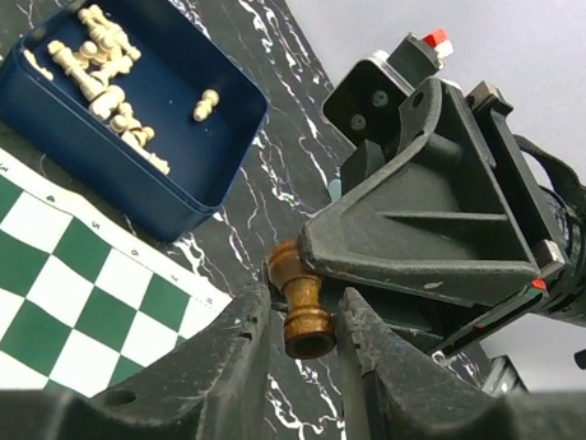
**How far is the point at (502, 175) from where the picture was taken? Report lengths in millimetres. A rough figure will do.**
Roughly 212 mm

**Which is more close to camera, the point at (455, 202) or the point at (368, 272)?**
The point at (368, 272)

**Please verify whether the lens is less than 200 mm from the point at (178, 306). Reply YES or NO.**
NO

**What is the depth value of the point at (368, 299)? Report lengths in millimetres. A rough figure will do.**
Roughly 179 mm

**Which is closer to the camera if you compare the point at (362, 398) and the point at (474, 137)?**
The point at (362, 398)

**how far away is the point at (455, 202) from the point at (368, 299)
Report lengths in millimetres. A rough figure will do.**
Roughly 54 mm

